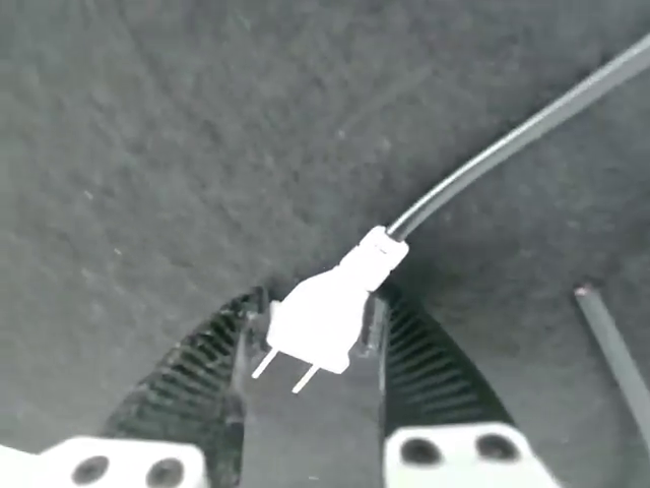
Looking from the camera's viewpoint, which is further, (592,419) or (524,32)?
(592,419)

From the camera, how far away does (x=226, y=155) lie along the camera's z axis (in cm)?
10.6

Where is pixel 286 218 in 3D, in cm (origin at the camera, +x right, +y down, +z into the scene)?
(-0.8, -0.5, 11.4)

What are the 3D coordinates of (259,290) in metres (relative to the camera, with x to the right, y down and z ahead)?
(-0.016, 0.014, 0.125)

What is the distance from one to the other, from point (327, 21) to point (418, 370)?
70 mm

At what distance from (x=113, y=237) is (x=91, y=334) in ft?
0.150

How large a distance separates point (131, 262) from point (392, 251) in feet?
0.240

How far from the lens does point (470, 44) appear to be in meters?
0.083

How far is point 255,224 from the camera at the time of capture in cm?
11.7

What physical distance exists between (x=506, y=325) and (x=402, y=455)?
0.201 feet

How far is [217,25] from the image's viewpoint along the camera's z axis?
0.089 meters

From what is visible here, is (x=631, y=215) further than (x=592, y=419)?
No

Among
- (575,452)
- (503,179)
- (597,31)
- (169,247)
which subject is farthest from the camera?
(575,452)

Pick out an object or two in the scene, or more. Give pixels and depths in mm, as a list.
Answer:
- white two-prong plug [324,317]: 118 mm

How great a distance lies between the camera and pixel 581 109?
3.42 inches

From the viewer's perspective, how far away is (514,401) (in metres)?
0.142

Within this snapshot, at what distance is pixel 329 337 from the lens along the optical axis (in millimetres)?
118

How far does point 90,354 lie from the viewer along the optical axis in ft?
0.521
